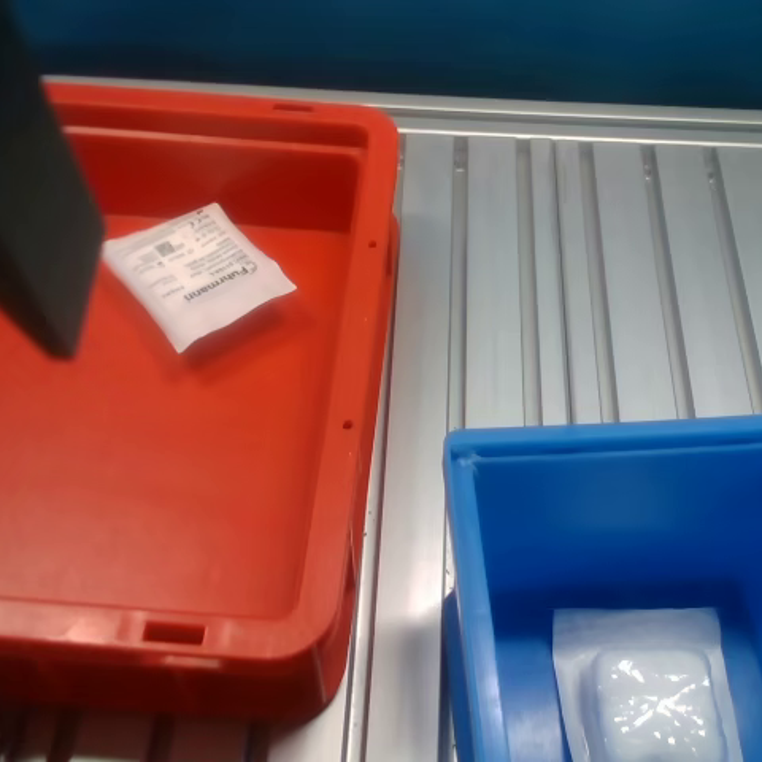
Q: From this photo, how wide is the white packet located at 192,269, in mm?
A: 65
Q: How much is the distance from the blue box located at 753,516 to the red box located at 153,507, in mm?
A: 270
